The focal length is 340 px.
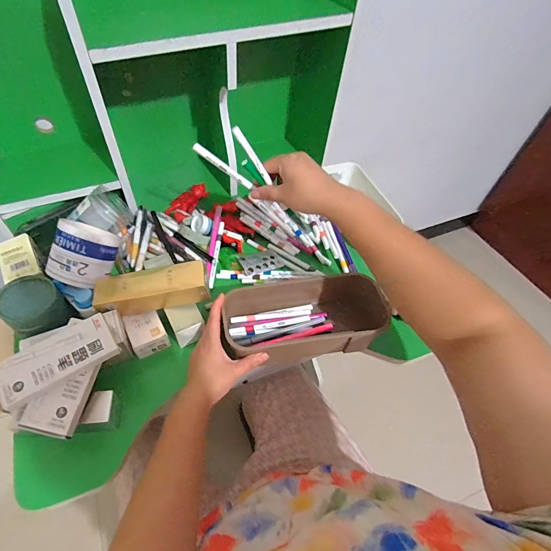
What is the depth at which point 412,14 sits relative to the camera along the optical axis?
1.951ft

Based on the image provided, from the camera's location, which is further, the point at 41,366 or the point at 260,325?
the point at 260,325

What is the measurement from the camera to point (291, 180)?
0.452 meters

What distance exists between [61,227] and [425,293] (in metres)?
0.509

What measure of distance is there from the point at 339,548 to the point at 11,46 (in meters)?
0.853

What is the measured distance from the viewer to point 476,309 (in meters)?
0.379

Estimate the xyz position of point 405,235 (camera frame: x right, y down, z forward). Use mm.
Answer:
(147, -45, 416)

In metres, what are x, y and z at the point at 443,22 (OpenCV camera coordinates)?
(0.244, -0.373, 0.559)

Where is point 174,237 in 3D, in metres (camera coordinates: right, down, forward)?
(-0.198, -0.071, 0.636)

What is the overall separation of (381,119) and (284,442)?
0.647 meters

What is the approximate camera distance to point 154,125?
73.4cm

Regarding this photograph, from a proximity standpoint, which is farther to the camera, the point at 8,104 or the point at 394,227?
the point at 8,104

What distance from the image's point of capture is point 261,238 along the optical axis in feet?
2.230

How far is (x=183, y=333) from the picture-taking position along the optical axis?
49.5cm

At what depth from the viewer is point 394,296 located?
1.412 feet

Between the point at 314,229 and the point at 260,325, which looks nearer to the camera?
the point at 260,325

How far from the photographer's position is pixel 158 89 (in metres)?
0.710

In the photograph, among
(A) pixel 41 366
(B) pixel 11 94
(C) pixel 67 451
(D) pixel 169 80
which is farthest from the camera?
(D) pixel 169 80

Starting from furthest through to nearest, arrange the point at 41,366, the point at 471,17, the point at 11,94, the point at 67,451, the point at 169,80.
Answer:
the point at 169,80 > the point at 11,94 > the point at 471,17 > the point at 67,451 > the point at 41,366

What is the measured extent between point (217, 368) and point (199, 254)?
9.59 inches

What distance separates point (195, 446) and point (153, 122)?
0.660m

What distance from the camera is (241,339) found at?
53.2cm

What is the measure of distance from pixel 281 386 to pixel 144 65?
0.702 metres
